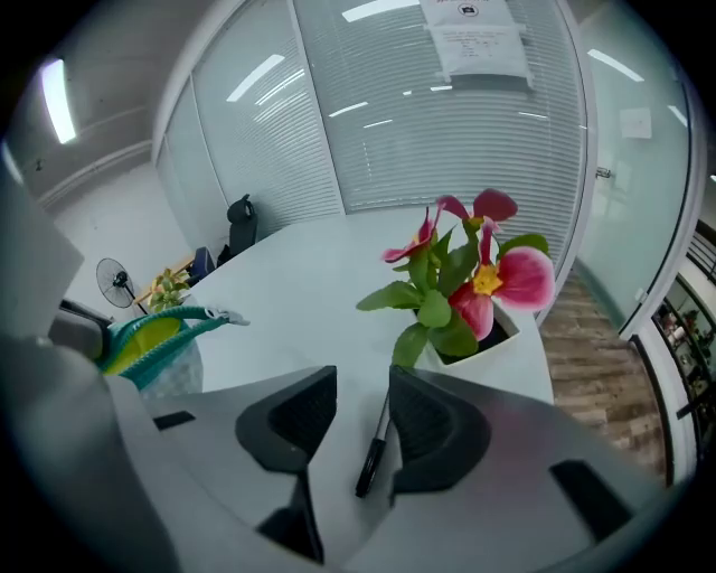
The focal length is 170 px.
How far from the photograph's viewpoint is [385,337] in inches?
7.75

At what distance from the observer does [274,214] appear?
1.001 metres

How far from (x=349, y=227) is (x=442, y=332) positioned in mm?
577

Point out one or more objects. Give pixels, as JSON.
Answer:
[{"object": "pen", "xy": [369, 466]}]

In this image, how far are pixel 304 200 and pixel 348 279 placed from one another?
0.766m

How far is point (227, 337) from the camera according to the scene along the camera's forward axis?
252 mm

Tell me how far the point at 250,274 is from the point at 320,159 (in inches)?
24.75

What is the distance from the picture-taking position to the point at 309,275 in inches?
14.35

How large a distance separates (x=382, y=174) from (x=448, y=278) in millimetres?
742

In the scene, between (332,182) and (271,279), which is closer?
(271,279)

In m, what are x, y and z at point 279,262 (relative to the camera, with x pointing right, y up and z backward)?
(-0.249, 0.064, -0.479)

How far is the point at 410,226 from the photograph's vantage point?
48.1 cm

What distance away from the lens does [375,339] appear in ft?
0.648

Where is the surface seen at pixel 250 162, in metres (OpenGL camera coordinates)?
(-0.712, 0.771, -0.829)

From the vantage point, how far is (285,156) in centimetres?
73.8

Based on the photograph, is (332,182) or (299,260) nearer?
(299,260)

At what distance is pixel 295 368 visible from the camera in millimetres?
184

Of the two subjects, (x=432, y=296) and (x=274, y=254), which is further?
(x=274, y=254)
